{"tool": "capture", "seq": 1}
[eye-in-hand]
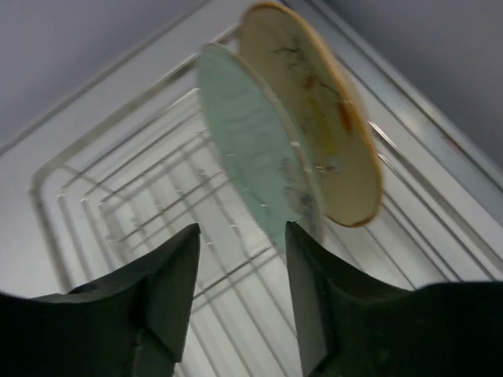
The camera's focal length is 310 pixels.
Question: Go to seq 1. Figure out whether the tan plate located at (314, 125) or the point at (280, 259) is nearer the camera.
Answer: I'd say the tan plate located at (314, 125).

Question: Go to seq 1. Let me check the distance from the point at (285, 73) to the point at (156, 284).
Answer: The distance is about 21.5cm.

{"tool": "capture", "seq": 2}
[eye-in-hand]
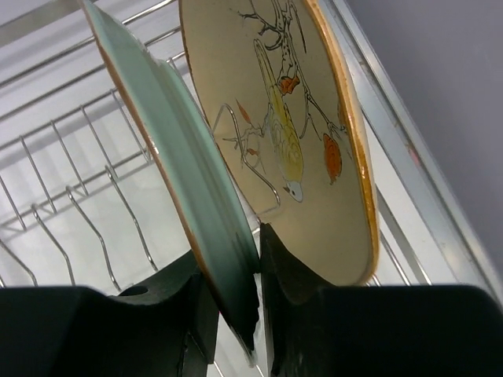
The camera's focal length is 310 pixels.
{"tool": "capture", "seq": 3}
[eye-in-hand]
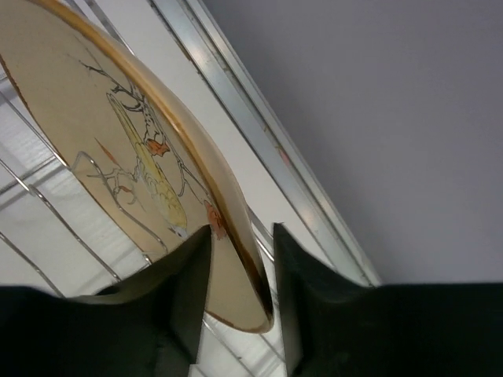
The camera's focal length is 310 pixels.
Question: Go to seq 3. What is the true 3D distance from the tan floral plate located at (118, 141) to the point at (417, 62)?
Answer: 17.6cm

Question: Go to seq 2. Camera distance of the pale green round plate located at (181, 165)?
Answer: It's about 8.7cm away.

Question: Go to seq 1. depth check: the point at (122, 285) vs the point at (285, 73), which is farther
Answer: The point at (285, 73) is more distant.

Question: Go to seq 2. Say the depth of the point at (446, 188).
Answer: Roughly 30.7cm from the viewpoint.

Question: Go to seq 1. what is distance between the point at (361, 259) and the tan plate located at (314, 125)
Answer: Close to 16.1cm.

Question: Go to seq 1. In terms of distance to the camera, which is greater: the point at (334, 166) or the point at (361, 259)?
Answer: The point at (361, 259) is the farther one.

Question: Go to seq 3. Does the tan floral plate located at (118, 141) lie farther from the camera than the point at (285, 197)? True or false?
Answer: false

